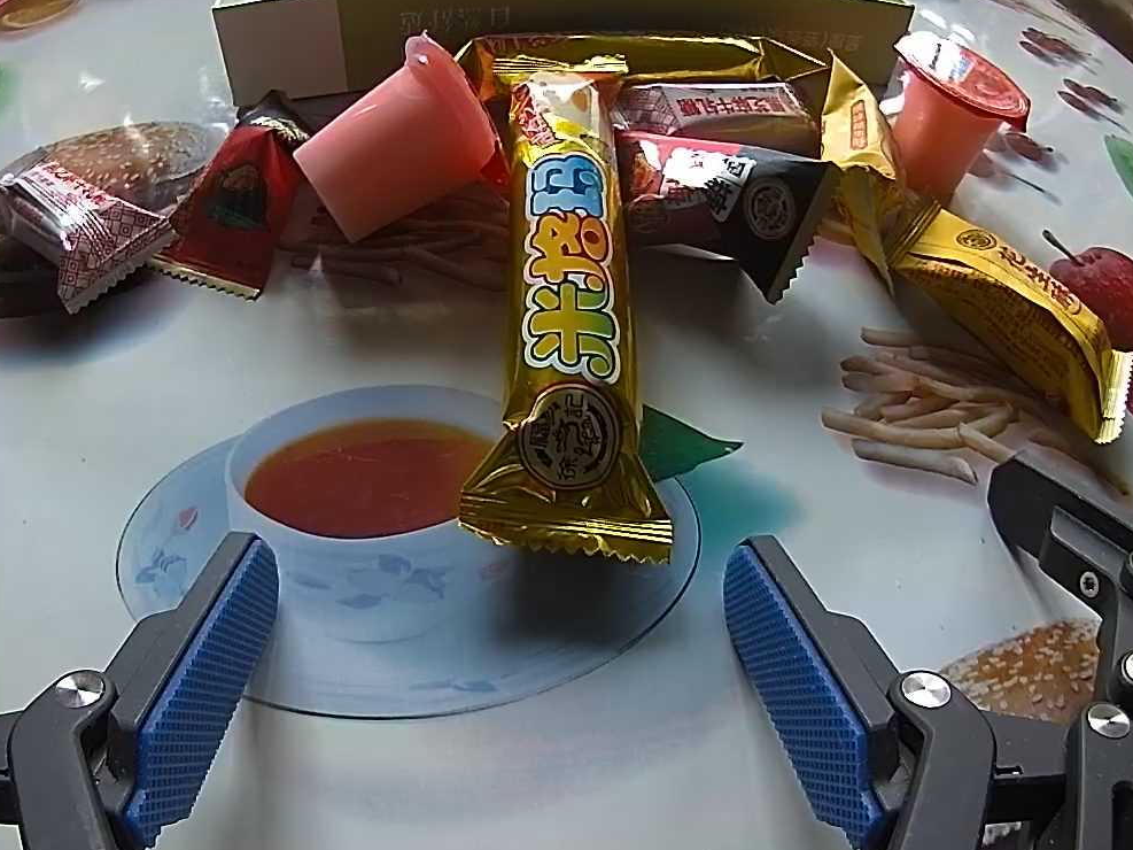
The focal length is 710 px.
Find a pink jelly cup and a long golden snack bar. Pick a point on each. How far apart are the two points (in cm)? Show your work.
Pink jelly cup: pixel (414, 137), depth ≈ 15.5 cm
Long golden snack bar: pixel (567, 479), depth ≈ 11.9 cm
Offset in the image plane ≈ 7.8 cm
Depth offset = 15.5 − 11.9 = 3.6 cm
Straight-line distance = √(offset in the image plane² + depth offset²) = √(7.8² + 3.6²) = 8.6 cm
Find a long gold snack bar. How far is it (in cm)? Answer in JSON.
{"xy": [975, 277], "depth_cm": 14.4}
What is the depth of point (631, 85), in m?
0.192
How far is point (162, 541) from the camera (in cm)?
12.3
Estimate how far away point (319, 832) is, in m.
0.093
